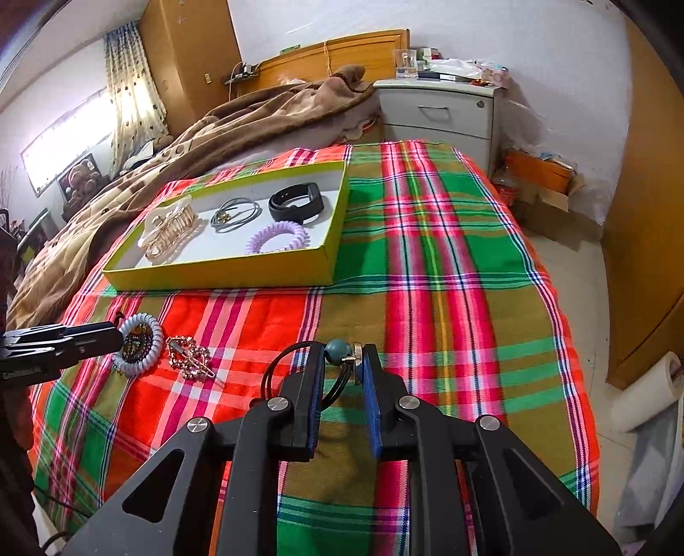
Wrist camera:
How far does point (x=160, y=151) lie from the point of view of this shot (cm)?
Approximately 174.3 centimeters
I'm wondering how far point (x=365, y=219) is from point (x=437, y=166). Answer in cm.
Approximately 14.3 centimeters
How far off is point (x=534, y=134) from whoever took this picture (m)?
Approximately 0.684 meters
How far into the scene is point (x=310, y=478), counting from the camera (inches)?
Approximately 4.0 inches
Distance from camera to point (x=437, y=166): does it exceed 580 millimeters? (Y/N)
N
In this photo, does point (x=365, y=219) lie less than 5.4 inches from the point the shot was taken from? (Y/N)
N
